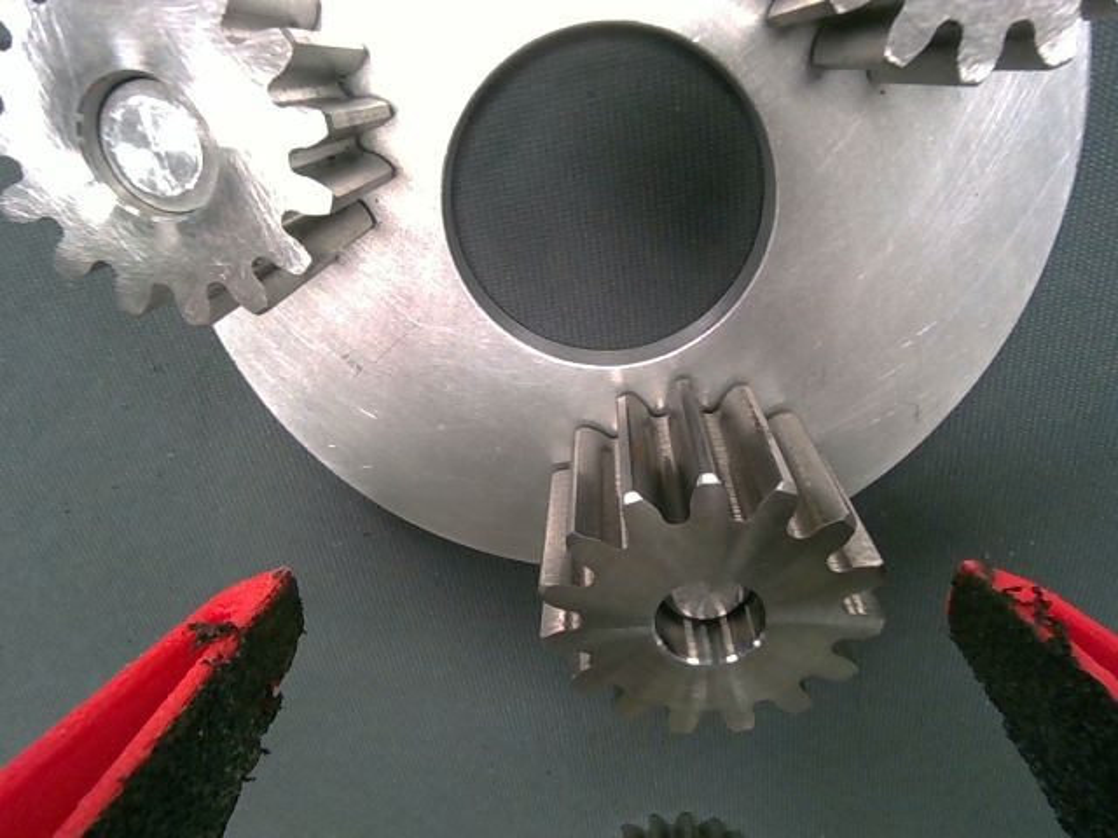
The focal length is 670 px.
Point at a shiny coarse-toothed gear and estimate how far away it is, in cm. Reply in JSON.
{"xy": [711, 563], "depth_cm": 9.2}
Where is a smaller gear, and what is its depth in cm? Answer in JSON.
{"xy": [910, 42], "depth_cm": 6.7}
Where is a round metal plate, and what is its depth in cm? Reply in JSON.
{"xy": [917, 199], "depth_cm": 10.1}
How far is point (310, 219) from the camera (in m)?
0.08
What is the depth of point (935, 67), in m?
0.07
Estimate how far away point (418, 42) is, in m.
0.09
